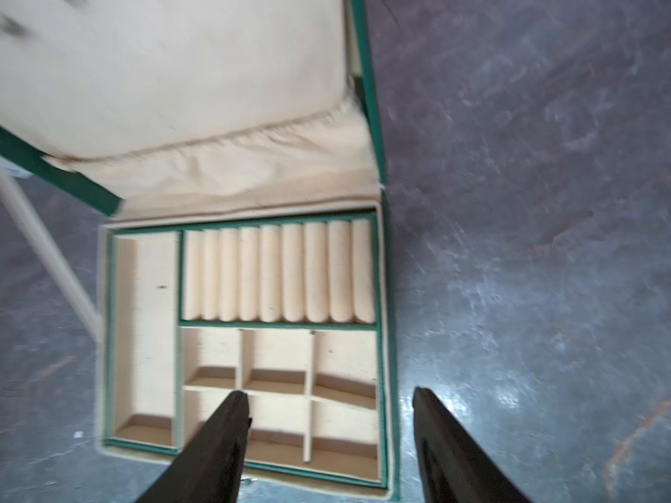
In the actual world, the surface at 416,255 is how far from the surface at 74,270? 362 mm
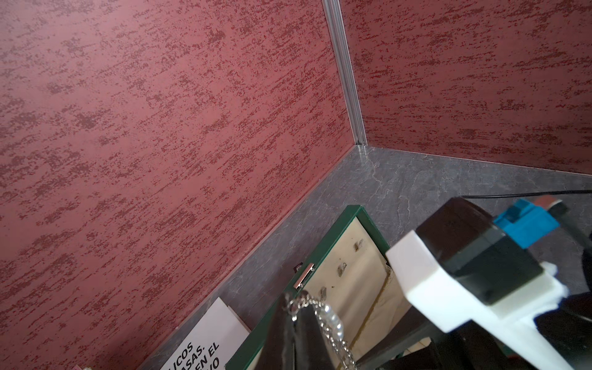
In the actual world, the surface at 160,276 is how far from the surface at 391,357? 505 mm
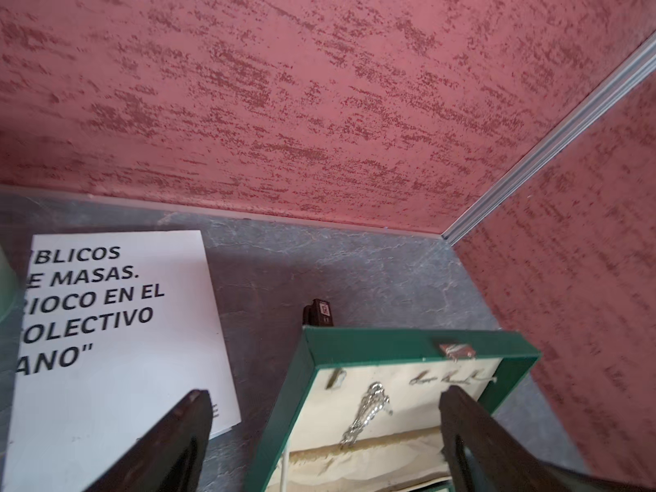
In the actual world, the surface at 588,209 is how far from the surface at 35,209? 916 mm
